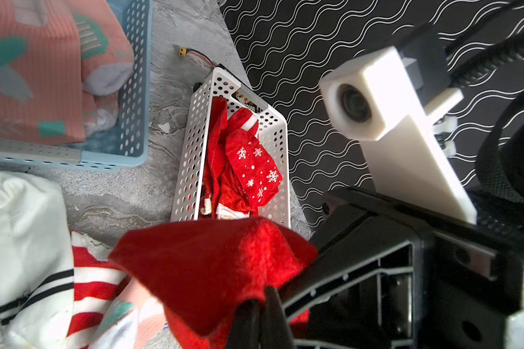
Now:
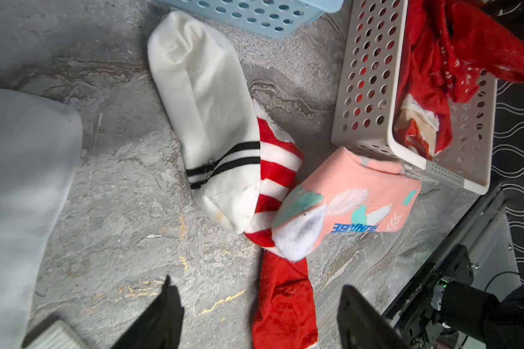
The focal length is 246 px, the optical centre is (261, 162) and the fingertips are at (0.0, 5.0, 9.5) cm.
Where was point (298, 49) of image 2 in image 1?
[133, 175]
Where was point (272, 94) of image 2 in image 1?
[106, 216]
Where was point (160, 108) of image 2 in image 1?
out of view
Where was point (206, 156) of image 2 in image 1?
[21, 289]
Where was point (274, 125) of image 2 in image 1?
[98, 247]
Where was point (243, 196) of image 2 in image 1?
[51, 322]
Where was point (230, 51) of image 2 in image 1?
[53, 194]
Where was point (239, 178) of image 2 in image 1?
[48, 306]
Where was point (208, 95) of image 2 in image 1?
[27, 234]
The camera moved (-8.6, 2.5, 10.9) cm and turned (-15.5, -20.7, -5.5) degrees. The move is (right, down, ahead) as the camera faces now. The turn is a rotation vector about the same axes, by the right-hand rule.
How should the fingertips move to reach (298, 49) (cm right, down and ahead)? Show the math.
Same point in image 1: (133, 175)
Lens distortion: small
With the camera's turn undone = (133, 175) rotated by (15.5, 20.7, 5.5) degrees = (233, 102)
Shift in x = 233 - 298 = -65 px
Pixels from centre = 233 - 261 = -28 px
Depth = (focal length * move right - pixels from centre * move ahead) / shift = (246 * (-8.6) - (-28) * 10.9) / (-65) = (-2115.6 - (-305.2)) / (-65) = -1810.4 / (-65) = 27.9 cm
Right of the camera: about 4.1 cm
Down from the camera: about -12.1 cm
Offset = (right, down, depth) - fingertips = (4.1, -12.1, 27.9) - (0.0, 5.0, 9.5) = (4.1, -17.1, 18.4) cm
Between the fingers? no
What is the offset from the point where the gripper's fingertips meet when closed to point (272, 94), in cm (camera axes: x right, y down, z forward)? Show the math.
Same point in image 1: (106, 216)
Lens distortion: small
With the camera's turn undone = (106, 216) rotated by (15.5, 20.7, 5.5) degrees = (212, 136)
Shift in x = 212 - 272 = -60 px
Pixels from centre = 212 - 261 = -49 px
Depth = (focal length * move right - pixels from centre * move ahead) / shift = (246 * (-8.6) - (-49) * 10.9) / (-60) = (-2115.6 - (-534.1)) / (-60) = -1581.5 / (-60) = 26.4 cm
Right of the camera: about 1.1 cm
Down from the camera: about -6.9 cm
Offset = (right, down, depth) - fingertips = (1.1, -6.9, 26.4) - (0.0, 5.0, 9.5) = (1.1, -11.9, 16.9) cm
Between the fingers? no
